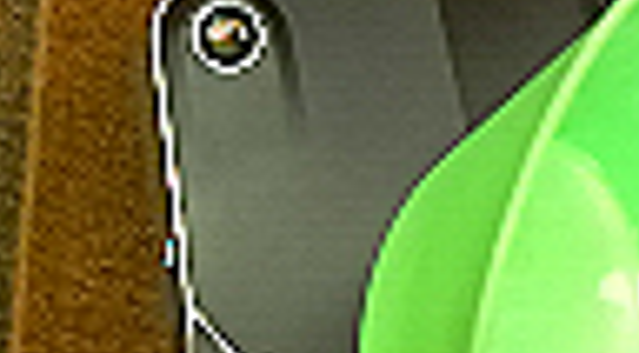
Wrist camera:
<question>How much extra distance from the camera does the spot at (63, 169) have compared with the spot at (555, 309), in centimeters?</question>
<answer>50.6</answer>
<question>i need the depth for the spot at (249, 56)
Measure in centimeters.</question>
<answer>45.4</answer>
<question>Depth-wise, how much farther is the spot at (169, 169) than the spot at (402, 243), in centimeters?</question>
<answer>28.7</answer>
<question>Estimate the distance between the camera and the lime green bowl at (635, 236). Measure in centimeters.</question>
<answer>18.2</answer>
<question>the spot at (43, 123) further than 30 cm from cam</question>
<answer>yes</answer>
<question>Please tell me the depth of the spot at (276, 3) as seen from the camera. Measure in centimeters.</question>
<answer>46.2</answer>
